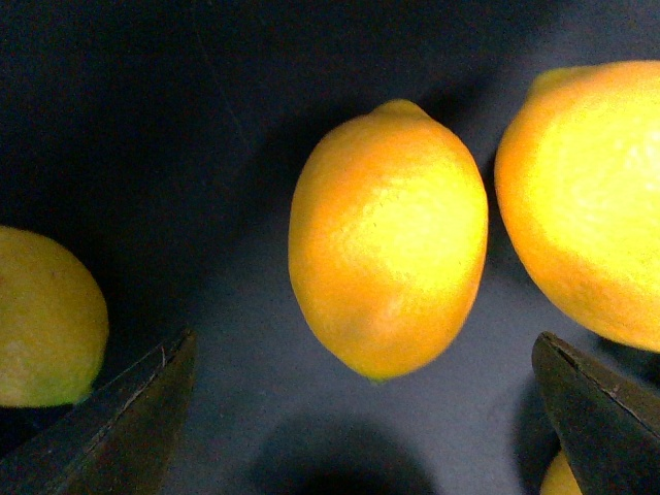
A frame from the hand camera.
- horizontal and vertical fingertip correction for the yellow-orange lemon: 0.6 cm right, 2.1 cm up
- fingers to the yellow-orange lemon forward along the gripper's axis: 1.6 cm
